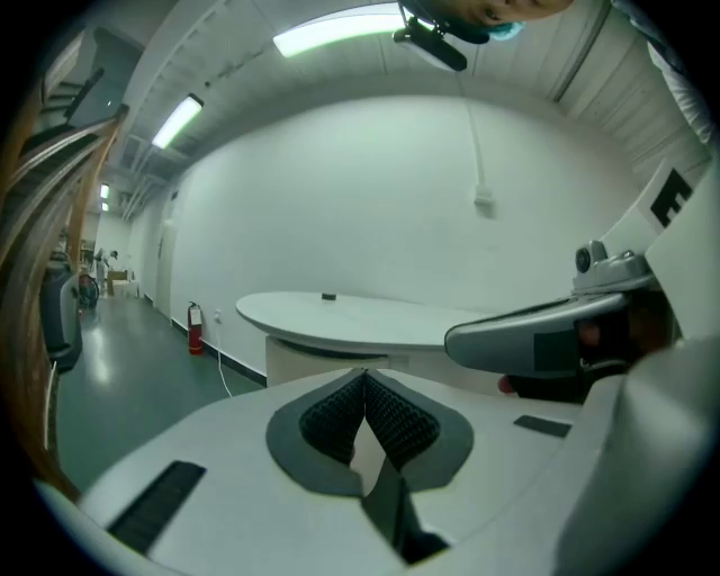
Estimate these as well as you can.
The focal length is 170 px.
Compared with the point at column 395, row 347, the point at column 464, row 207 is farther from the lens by 52 centimetres.
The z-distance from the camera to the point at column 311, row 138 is 97 centimetres.
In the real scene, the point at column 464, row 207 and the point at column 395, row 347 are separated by 85 centimetres, point to point.
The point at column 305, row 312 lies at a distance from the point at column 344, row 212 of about 72 centimetres.
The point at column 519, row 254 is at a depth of 68 centimetres.
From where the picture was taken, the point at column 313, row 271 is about 93 centimetres away.
